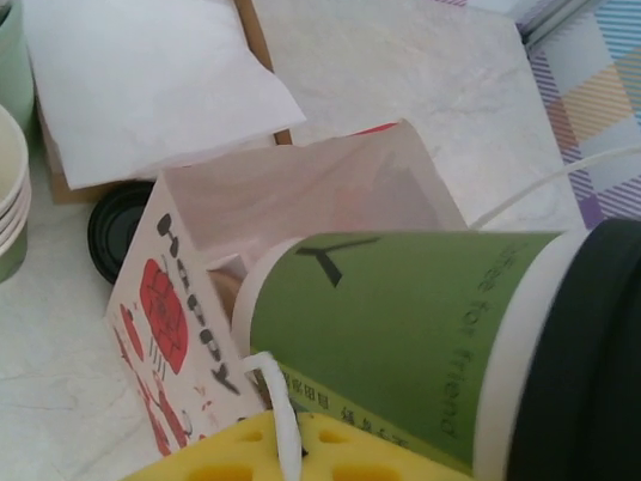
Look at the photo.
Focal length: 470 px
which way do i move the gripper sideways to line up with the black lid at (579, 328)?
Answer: right
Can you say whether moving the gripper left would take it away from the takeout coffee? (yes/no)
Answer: yes
